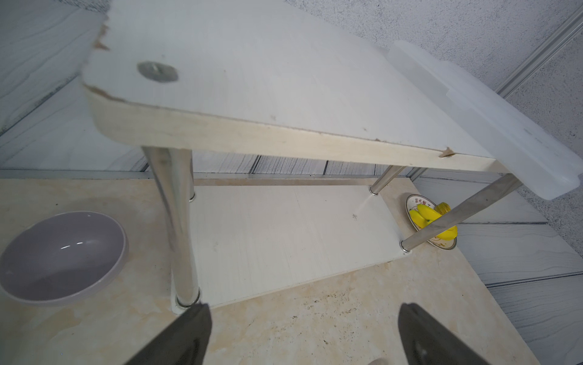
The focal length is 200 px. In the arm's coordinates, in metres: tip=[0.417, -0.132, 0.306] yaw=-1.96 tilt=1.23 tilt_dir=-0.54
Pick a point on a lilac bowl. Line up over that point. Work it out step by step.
Lilac bowl: at (63, 256)
Where the gripper would land: (224, 363)
Gap right in the image ≈ -0.241 m
Gap up in the image ≈ 0.102 m
Image right, in the arm's axes = (cos(yaw), sin(yaw)) = (cos(-1.96), sin(-1.96)) = (-0.379, -0.925)
Image up, in the arm's axes = (-sin(yaw), cos(yaw)) = (0.925, -0.379)
Move = gap right × image right + gap up × image up = -0.241 × (-0.379, -0.925) + 0.102 × (0.925, -0.379) = (0.186, 0.184) m
Target = tip + move = (0.417, -0.132) + (0.186, 0.184) = (0.603, 0.052) m
Distance to move = √(0.186² + 0.184²) = 0.262 m
Lined up to begin with (within 0.02 m)? 0.262 ≥ 0.02, so no
